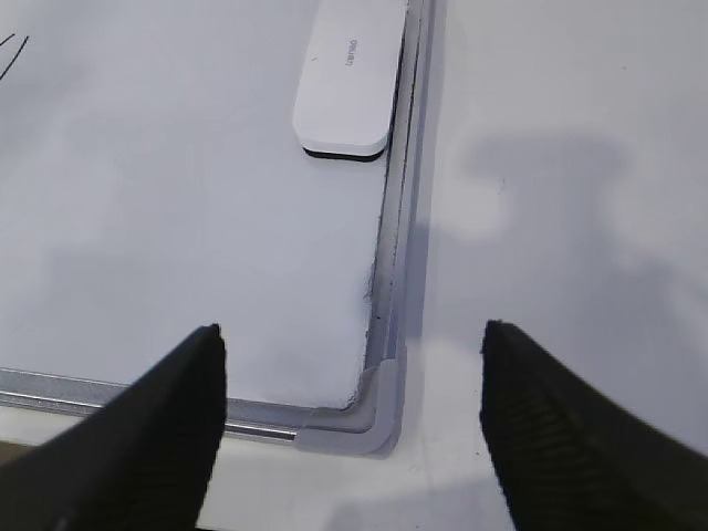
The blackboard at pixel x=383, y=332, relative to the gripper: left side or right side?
right

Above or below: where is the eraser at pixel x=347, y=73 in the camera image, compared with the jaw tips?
above

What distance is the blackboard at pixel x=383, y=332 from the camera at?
29.2 cm

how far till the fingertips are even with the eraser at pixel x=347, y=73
26.0 cm

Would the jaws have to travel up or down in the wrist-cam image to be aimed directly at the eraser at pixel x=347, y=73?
up

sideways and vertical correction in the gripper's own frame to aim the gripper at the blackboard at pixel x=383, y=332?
2.0 cm right / 9.0 cm down

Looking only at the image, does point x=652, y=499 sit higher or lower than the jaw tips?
lower

